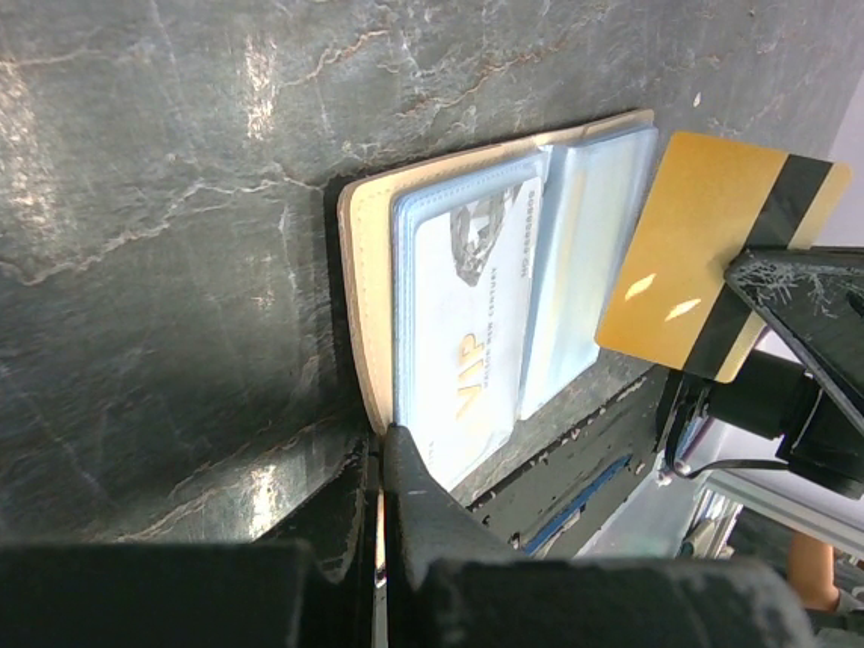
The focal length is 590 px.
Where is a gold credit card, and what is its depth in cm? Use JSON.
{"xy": [724, 197], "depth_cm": 19.9}
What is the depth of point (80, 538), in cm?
10.5
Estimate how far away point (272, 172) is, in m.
0.107
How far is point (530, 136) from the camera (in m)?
0.161
